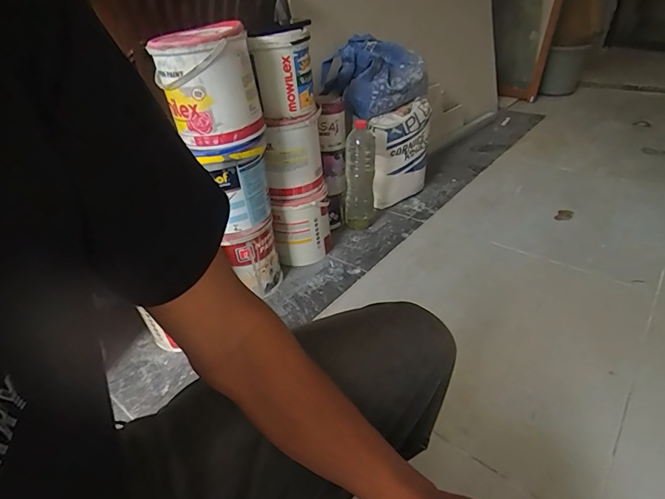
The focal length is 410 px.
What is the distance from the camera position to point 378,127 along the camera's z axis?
1.222 m

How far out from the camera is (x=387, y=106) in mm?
1183

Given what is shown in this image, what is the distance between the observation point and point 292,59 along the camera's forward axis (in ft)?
2.877

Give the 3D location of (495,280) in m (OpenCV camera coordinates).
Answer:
(0.409, 0.077, 1.023)

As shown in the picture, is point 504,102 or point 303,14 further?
point 504,102

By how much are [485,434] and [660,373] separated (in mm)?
393

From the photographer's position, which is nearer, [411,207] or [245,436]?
[245,436]

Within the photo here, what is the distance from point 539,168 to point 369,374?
140.5 centimetres

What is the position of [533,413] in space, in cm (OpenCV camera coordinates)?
(35.1, 28.4, 71.3)

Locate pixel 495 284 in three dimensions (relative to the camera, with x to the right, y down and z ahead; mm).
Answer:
(405, 85, 1012)

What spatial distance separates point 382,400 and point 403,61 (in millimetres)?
1089

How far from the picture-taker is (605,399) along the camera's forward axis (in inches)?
28.47

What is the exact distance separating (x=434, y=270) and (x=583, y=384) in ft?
1.404

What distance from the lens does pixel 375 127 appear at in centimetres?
122.9

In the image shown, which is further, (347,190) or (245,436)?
(347,190)

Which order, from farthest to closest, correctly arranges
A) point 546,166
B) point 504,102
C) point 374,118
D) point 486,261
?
point 504,102 → point 546,166 → point 374,118 → point 486,261

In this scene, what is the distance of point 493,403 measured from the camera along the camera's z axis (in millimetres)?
744

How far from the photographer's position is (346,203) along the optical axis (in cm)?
120.4

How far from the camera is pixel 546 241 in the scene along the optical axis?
114.4cm

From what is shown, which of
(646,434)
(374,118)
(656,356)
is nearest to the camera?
(646,434)

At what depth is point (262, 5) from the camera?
1.026 m

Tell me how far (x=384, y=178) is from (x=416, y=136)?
0.164 meters

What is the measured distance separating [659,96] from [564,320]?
1784mm
